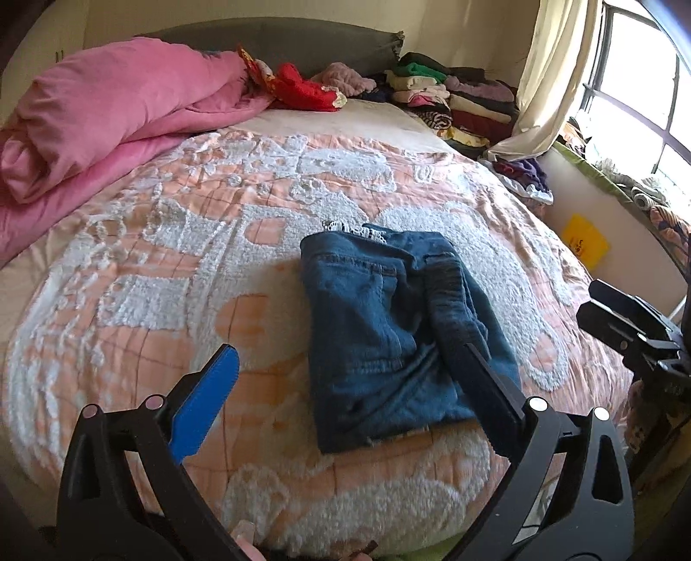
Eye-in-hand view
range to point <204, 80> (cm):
46.8
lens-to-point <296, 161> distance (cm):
47.8
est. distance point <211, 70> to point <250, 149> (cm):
35.8
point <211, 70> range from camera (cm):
49.6
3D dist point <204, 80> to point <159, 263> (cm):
55.2
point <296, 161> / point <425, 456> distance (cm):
50.3
